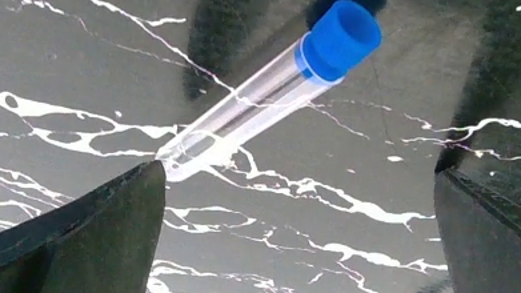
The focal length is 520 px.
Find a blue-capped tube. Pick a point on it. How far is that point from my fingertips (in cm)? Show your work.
Where the fingertips would meet: at (300, 179), depth ≈ 14.9 cm
Blue-capped tube: at (345, 36), depth ≈ 10.3 cm
Ahead = object depth - fingertip depth = 10.3 - 14.9 = -4.6 cm
Right of the fingertips ≈ 1.0 cm
Down from the fingertips ≈ -3.4 cm
Straight-line distance = √(ahead² + right² + down²) = √((-4.6)² + 1.0² + (-3.4)²) = 5.8 cm
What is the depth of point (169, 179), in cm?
17.7
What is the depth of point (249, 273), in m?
0.233
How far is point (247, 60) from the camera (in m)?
0.129
